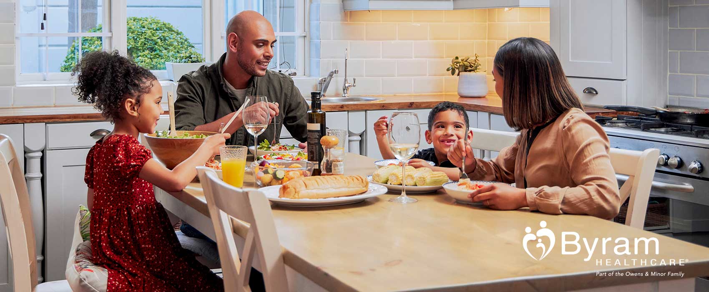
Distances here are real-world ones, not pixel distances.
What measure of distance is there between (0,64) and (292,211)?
2807 mm

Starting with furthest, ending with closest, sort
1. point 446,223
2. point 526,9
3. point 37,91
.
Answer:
point 526,9 → point 37,91 → point 446,223

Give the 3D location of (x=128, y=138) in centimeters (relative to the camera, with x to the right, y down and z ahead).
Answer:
(-61, -2, 194)

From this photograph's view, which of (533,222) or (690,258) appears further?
(533,222)

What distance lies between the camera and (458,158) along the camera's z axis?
1.94 meters

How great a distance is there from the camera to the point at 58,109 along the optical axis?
365 centimetres

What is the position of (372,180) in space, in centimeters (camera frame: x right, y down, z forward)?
(5, 9, 196)

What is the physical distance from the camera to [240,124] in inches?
98.7

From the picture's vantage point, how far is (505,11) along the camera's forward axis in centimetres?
475

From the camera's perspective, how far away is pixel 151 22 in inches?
168

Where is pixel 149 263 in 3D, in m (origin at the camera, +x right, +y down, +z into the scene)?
(-0.56, 0.32, 1.95)

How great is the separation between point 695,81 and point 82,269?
286cm

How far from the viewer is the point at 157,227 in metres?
2.00

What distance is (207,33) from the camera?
4.46m

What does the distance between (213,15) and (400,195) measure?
2.91 meters

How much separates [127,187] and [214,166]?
0.29 m

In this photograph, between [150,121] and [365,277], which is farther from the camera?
[150,121]

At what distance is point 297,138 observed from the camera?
123 inches

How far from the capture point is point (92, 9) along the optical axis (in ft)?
13.5

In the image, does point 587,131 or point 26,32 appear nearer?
point 587,131

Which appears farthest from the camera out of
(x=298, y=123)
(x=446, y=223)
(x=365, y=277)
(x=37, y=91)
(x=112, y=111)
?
(x=37, y=91)

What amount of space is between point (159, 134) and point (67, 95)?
78.0 inches

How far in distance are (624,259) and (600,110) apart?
240cm
